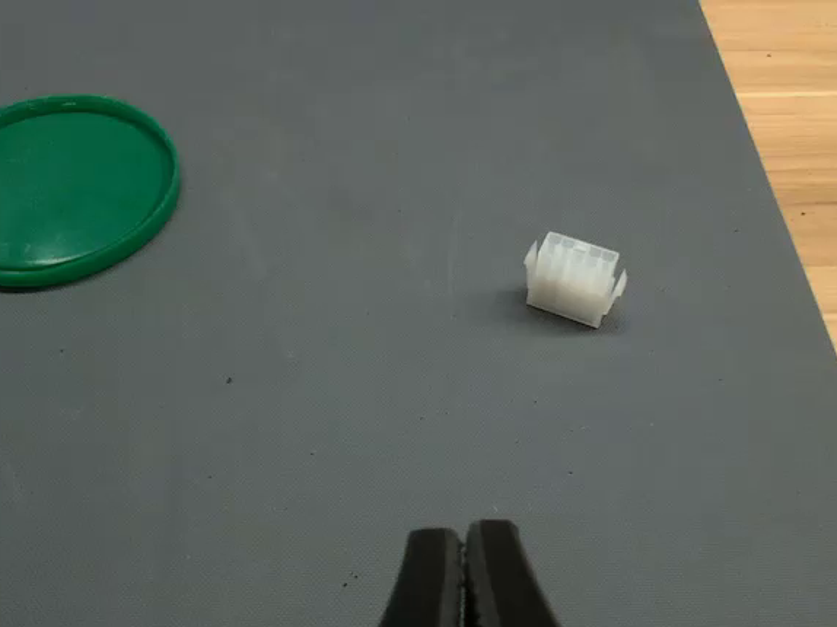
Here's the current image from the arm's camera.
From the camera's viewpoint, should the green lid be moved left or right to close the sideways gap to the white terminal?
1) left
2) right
2
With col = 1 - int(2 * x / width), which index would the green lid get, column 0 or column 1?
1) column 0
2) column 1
2
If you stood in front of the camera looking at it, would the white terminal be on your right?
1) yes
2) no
2
